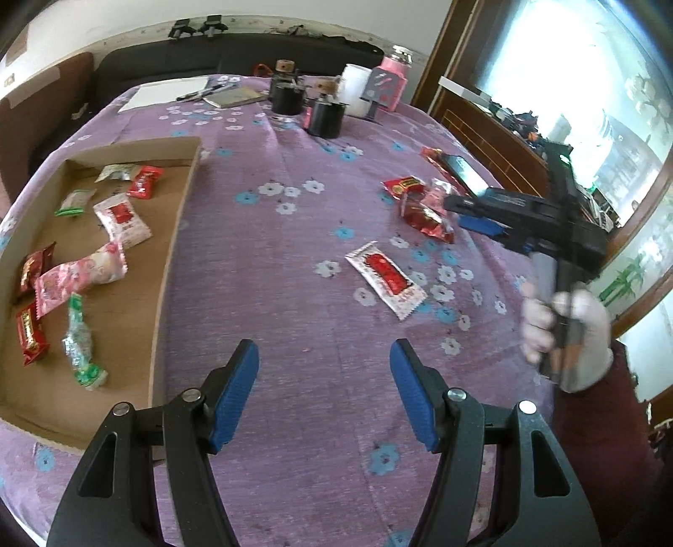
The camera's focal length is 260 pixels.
| farther from lens, point (337, 466) or the cardboard tray at (155, 280) | the cardboard tray at (155, 280) |
| camera-to-point (530, 290) distance | 184 mm |
| measured depth of point (399, 86) | 485 mm |
| the cardboard tray at (155, 280) / point (318, 496) distance | 188 mm |
| camera-to-point (230, 368) distance | 88 mm |
| point (128, 366) depth from viewpoint | 128 mm |
| point (229, 336) depth from viewpoint | 164 mm |
| dist point (229, 336) to point (230, 368) | 83 mm |
